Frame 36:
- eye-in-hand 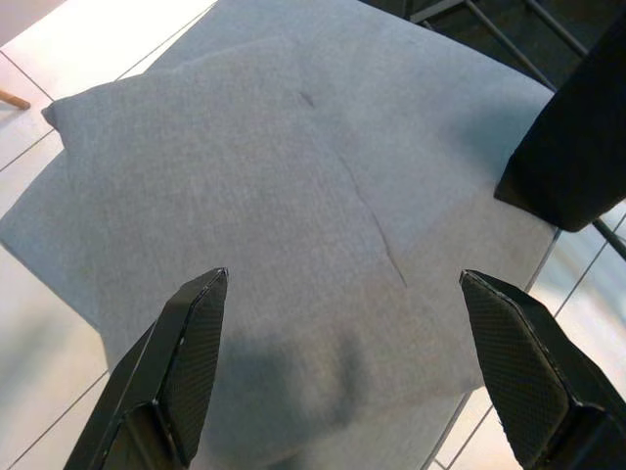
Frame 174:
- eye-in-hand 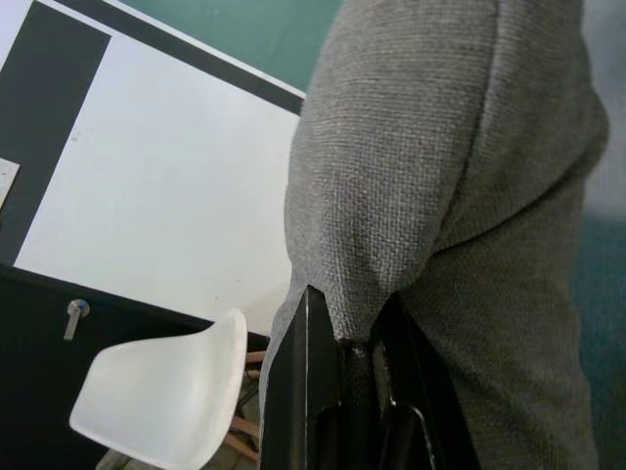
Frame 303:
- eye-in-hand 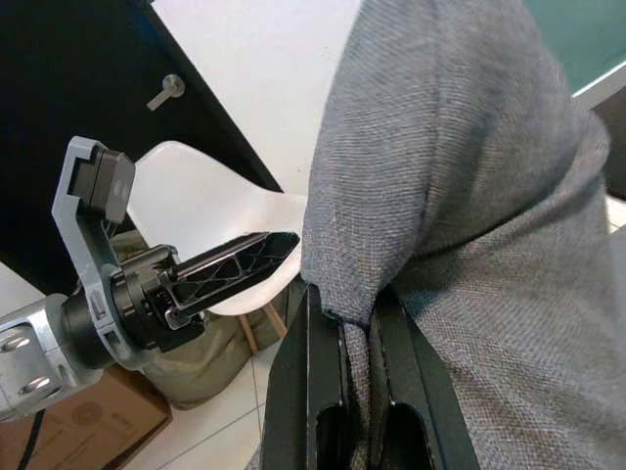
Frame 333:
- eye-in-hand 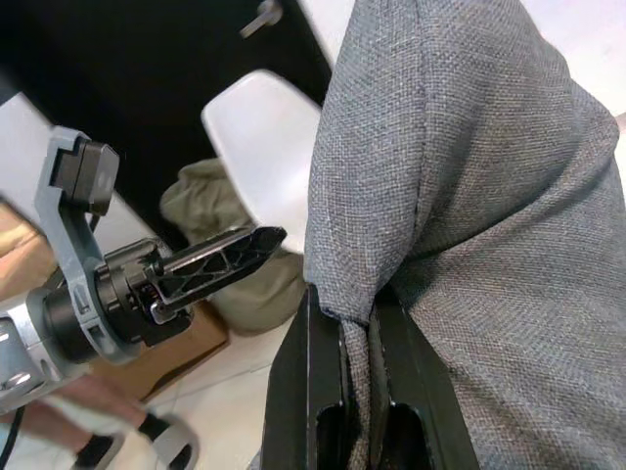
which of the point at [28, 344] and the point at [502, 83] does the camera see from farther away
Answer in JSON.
{"value": "point at [28, 344]"}
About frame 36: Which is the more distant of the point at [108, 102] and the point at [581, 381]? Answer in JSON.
{"value": "point at [108, 102]"}
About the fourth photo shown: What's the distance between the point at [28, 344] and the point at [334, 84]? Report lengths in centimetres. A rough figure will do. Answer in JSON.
{"value_cm": 21}
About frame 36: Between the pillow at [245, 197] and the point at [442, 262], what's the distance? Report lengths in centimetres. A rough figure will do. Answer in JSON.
{"value_cm": 18}
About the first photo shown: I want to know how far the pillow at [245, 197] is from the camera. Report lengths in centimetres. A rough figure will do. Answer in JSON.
{"value_cm": 33}
